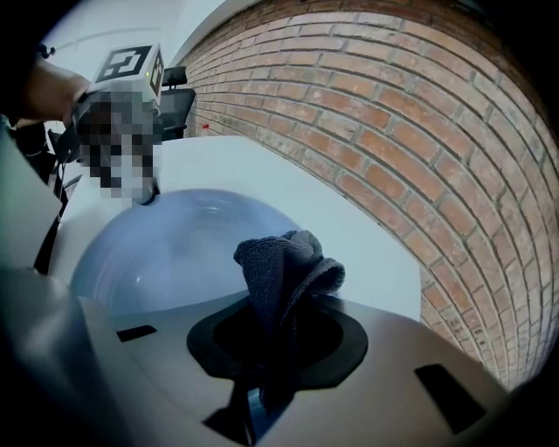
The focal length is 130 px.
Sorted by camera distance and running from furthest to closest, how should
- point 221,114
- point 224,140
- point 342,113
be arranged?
point 221,114 → point 224,140 → point 342,113

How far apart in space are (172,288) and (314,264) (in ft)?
0.445

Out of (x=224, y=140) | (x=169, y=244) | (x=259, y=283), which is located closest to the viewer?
(x=259, y=283)

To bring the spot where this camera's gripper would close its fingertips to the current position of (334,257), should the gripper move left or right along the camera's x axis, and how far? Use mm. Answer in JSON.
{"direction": "right", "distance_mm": 92}

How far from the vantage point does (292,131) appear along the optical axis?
1.213ft

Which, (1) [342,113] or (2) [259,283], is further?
(1) [342,113]

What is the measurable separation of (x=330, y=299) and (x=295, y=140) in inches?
16.92

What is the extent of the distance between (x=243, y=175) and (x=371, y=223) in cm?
33.2

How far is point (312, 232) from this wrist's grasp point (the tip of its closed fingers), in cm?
13.1

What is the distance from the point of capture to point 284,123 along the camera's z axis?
374mm

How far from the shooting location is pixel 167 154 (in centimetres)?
27.1

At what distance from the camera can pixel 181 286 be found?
10.6cm

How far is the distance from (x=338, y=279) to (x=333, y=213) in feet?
0.633

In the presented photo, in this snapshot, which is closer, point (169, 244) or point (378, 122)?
point (169, 244)

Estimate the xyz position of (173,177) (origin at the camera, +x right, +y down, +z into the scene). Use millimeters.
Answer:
(-214, -93, 218)

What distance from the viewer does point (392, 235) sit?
277 millimetres

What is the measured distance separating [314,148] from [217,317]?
1.363 ft

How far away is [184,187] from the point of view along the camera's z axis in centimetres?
21.0

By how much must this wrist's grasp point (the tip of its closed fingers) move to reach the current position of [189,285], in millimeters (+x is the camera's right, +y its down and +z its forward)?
(-82, 9, 3)

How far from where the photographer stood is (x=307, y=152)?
1.202ft

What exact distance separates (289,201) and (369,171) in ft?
0.701

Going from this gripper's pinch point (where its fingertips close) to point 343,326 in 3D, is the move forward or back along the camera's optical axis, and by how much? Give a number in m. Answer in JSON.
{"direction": "back", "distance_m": 0.053}

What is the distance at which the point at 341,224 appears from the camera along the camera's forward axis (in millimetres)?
253

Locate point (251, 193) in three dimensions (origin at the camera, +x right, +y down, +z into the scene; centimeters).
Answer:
(-5.1, -5.8, 24.6)

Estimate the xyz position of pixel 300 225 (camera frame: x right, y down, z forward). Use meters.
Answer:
(0.035, 0.004, 0.220)

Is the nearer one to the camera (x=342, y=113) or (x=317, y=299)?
(x=317, y=299)

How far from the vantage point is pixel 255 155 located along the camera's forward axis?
0.380 m
